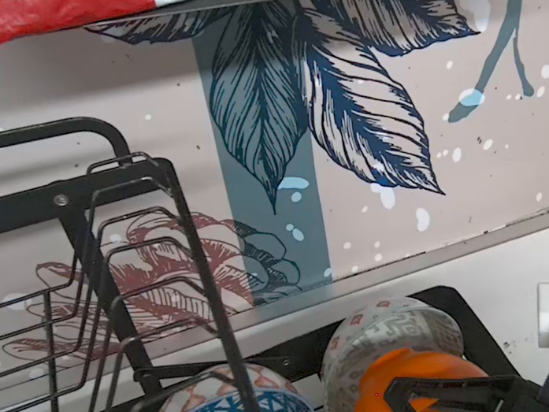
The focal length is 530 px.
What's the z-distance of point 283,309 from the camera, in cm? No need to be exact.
About 56 cm.
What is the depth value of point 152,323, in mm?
About 552 mm.
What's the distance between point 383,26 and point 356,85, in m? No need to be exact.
About 0.05 m.
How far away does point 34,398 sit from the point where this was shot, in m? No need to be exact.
About 0.53 m.
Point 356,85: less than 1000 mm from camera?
Yep.
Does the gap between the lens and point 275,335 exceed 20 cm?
Yep.
